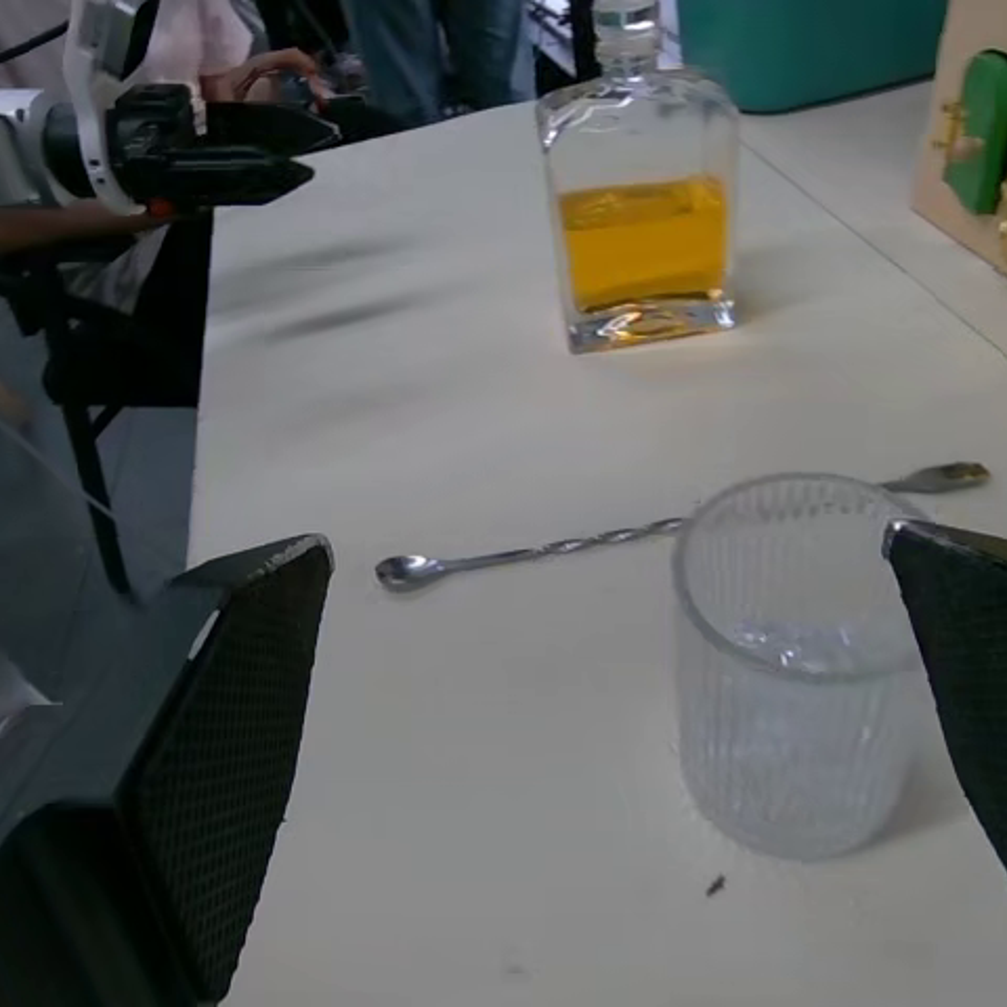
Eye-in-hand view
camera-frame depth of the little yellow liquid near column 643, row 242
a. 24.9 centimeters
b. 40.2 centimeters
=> b
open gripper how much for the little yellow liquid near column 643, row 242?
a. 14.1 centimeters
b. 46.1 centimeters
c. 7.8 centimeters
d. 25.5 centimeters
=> c
